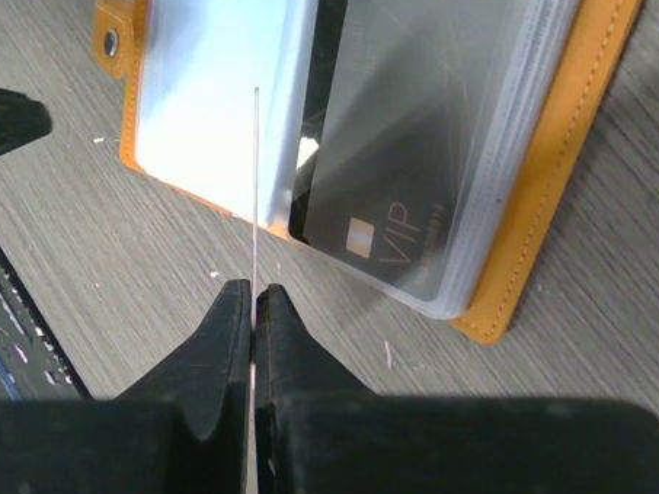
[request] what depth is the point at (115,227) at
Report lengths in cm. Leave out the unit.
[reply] 27.2
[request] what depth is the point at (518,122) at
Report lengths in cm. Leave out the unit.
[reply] 15.6
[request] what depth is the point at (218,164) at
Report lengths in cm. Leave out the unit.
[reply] 21.7
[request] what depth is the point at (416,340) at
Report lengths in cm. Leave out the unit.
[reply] 20.8
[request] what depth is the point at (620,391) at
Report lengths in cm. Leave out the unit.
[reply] 17.9
